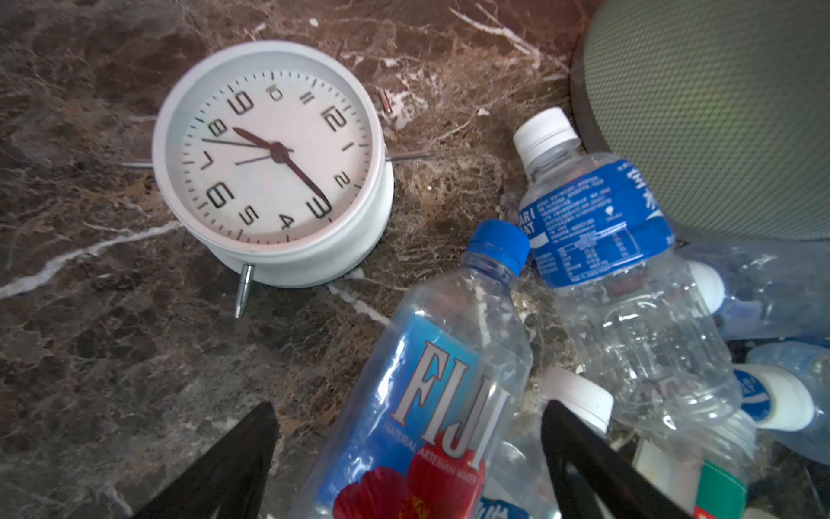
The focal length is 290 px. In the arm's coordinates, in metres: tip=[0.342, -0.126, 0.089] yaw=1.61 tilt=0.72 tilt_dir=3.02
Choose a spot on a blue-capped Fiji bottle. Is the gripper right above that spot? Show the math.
Blue-capped Fiji bottle: pixel (431, 382)
Going straight down, the gripper lands at: (400, 410)
Gap right in the picture ≈ 0.012 m
Gap up in the picture ≈ 0.009 m
Picture right, in the arm's axes = (cos(yaw), sin(yaw)) = (cos(1.61), sin(1.61)) = (-0.039, 0.999)
Picture up, in the arm's axes = (-sin(yaw), cos(yaw)) = (-0.999, -0.039)
Move = gap right × picture right + gap up × picture up = 0.012 × (-0.039, 0.999) + 0.009 × (-0.999, -0.039) = (-0.009, 0.012) m
Target = tip + move = (0.342, -0.126) + (-0.009, 0.012) = (0.333, -0.114) m
Length of the move = √((-0.009)² + 0.012²) = 0.015 m
Lined up (within 0.02 m)? 0.015 < 0.02, so yes
